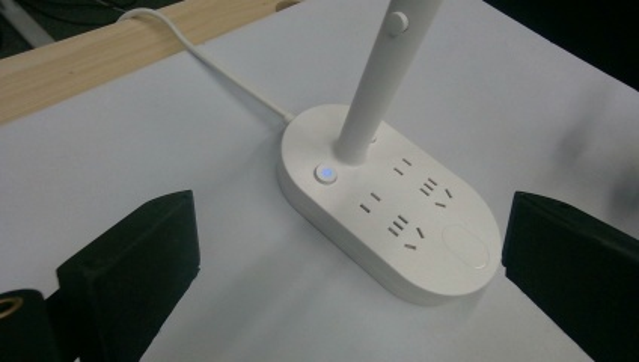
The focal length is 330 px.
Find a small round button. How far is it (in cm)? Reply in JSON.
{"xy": [324, 175], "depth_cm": 22.7}
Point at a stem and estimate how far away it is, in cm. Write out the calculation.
Position in the image: (377, 83)
Edges: (365, 67), (399, 84)
Span in the image = √((399 − 365)² + (84 − 67)²) = 38 px
Physical span ≈ 2.0 cm
Depth = focal length × physical span / span in the image = 330 × 2.0 / 38 = 17.4 cm
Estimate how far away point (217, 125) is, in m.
0.272
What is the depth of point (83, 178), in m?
0.228
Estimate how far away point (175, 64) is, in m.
0.299
